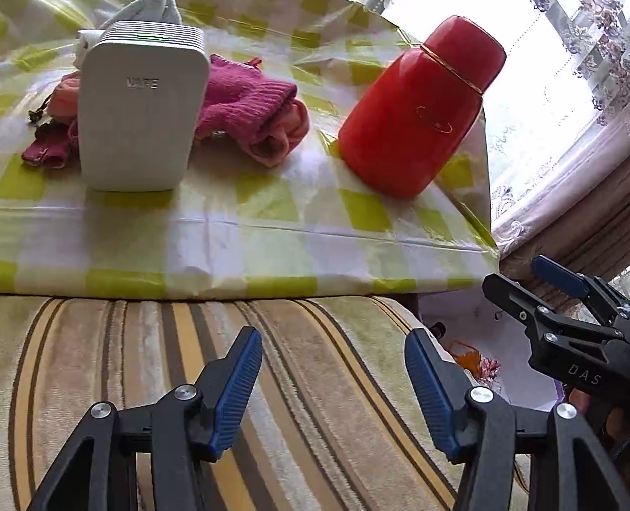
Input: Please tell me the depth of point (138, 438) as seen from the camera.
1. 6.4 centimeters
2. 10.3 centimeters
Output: 1. 6.4 centimeters
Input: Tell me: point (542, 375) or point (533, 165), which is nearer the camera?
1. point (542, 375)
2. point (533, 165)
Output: 1. point (542, 375)
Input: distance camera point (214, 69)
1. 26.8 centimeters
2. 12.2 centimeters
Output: 1. 26.8 centimeters
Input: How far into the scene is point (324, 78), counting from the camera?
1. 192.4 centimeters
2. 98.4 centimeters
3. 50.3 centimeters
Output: 3. 50.3 centimeters
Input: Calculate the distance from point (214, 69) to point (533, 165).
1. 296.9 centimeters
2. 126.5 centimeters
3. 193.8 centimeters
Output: 2. 126.5 centimeters
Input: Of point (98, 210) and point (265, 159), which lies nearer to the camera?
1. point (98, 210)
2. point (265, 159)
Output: 1. point (98, 210)
